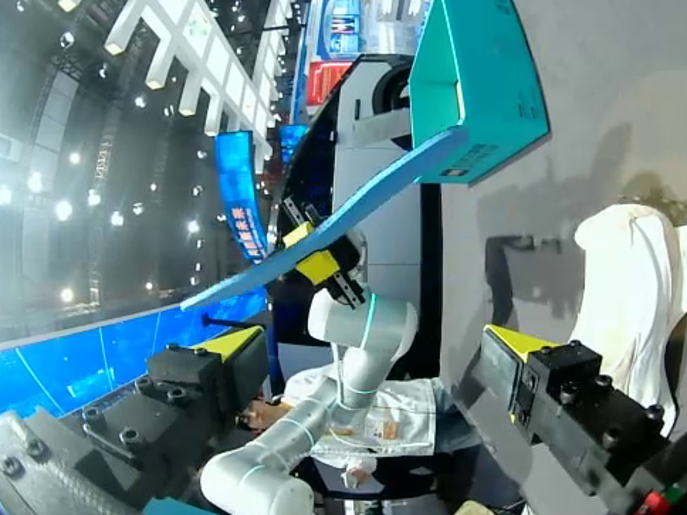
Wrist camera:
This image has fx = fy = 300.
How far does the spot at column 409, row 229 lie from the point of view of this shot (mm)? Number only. 2668
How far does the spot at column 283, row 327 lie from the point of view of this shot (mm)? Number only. 2902
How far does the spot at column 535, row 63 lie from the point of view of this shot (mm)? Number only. 318
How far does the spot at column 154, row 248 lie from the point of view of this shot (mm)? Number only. 5093
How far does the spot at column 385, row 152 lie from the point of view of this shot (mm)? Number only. 2624
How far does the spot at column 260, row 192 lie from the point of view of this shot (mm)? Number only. 6412
